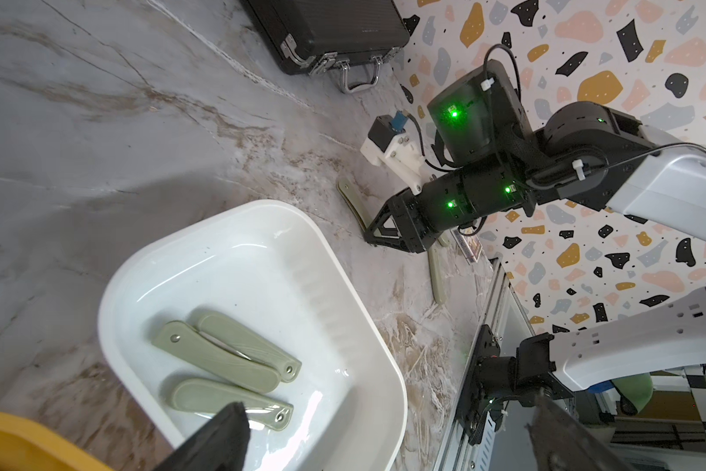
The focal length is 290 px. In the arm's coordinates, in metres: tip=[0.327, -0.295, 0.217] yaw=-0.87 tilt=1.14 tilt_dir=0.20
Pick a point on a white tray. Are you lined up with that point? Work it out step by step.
White tray: at (251, 264)
Spot straight below the gripper: (200, 409)
Gap right in the picture ≈ 0.015 m
Gap up in the picture ≈ 0.114 m
Picture right, in the arm's axes = (cos(yaw), sin(yaw)) = (cos(-0.87), sin(-0.87)) = (0.645, -0.764)
Picture up, in the arm's axes = (-sin(yaw), cos(yaw)) = (0.764, 0.645)
Move = gap right × picture right + gap up × picture up = 0.015 × (0.645, -0.764) + 0.114 × (0.764, 0.645) = (0.097, 0.062) m
Target = tip + move = (0.327, -0.295) + (0.097, 0.062) = (0.424, -0.233) m
Length of the move = √(0.097² + 0.062²) = 0.115 m
Lined up (within 0.02 m)? 0.115 ≥ 0.02, so no
